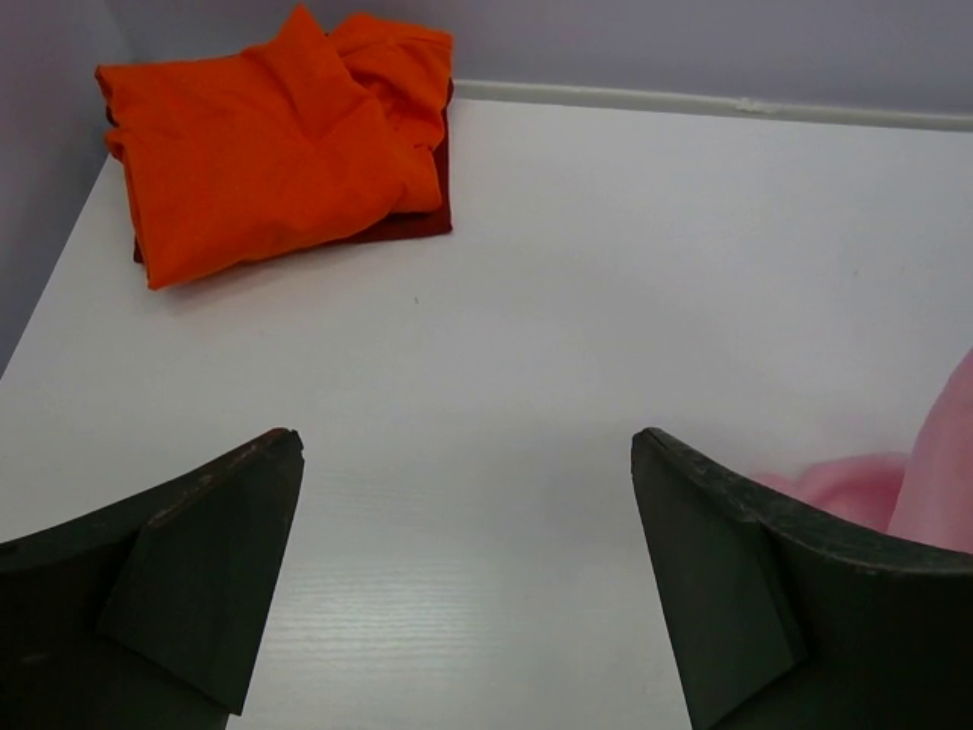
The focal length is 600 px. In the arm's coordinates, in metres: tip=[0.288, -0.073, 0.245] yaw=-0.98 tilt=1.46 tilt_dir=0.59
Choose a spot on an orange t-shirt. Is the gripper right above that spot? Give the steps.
Orange t-shirt: pixel (282, 137)
Spot straight below the gripper: (458, 616)
Offset right in the image ≈ -0.147 m
Offset up in the image ≈ 0.334 m
Image right, in the arm's axes = (cos(yaw), sin(yaw)) = (cos(-0.98), sin(-0.98)) = (0.557, -0.830)
Image up, in the arm's axes = (-sin(yaw), cos(yaw)) = (0.830, 0.557)
Move = offset right * image right + offset up * image up = -0.147 * (0.557, -0.830) + 0.334 * (0.830, 0.557) = (0.195, 0.308) m
Target = tip + move = (0.288, -0.073) + (0.195, 0.308) = (0.483, 0.235) m
Length of the move = sqrt(0.195^2 + 0.308^2) = 0.365 m
Lined up (within 0.02 m)? 0.365 >= 0.02, so no
